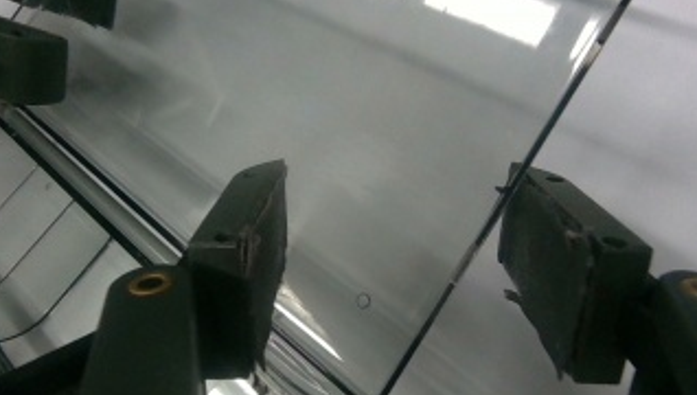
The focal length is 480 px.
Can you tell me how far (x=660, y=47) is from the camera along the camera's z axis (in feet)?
0.491

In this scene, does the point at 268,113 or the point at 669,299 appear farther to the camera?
the point at 268,113

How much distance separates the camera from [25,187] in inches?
7.84

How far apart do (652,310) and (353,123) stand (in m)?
0.118

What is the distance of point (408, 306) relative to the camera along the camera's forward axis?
140mm

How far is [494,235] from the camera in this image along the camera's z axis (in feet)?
0.464

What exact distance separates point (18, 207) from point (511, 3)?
211 mm

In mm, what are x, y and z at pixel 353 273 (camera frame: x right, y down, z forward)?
(2, 23, 148)

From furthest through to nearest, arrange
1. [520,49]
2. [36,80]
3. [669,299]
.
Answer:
[520,49] > [36,80] > [669,299]

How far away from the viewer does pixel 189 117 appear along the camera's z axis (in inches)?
7.53

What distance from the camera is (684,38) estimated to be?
0.149m

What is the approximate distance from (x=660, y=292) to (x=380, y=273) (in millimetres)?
88

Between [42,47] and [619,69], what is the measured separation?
17.5 centimetres

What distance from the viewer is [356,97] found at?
0.568ft

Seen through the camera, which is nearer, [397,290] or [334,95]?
[397,290]

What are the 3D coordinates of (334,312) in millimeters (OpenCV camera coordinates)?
(-4, 35, 145)

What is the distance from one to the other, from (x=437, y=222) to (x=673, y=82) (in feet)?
0.277

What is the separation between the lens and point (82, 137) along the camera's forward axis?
0.667 feet

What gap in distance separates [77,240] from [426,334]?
0.134 meters

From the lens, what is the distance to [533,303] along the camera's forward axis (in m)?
0.089

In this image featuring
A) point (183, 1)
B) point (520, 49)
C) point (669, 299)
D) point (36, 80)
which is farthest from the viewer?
point (183, 1)

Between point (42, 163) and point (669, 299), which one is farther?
point (42, 163)

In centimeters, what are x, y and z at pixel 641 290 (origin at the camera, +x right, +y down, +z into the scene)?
(4.2, 1.3, 6.9)
